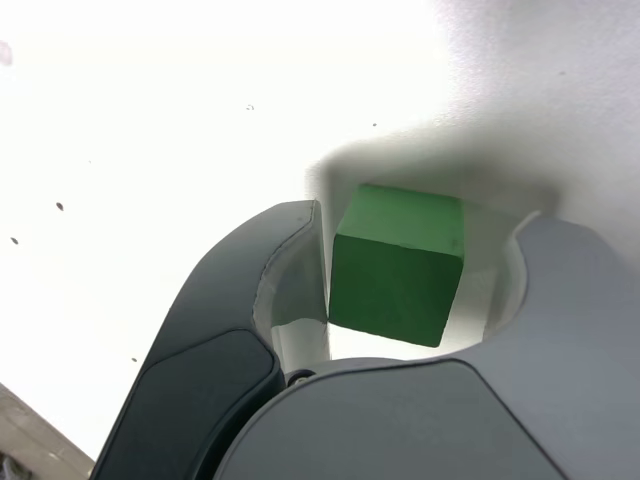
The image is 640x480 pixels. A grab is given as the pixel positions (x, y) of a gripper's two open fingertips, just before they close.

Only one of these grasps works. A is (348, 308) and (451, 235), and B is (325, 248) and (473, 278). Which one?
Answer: B

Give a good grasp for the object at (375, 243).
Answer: [[323, 232], [484, 261]]

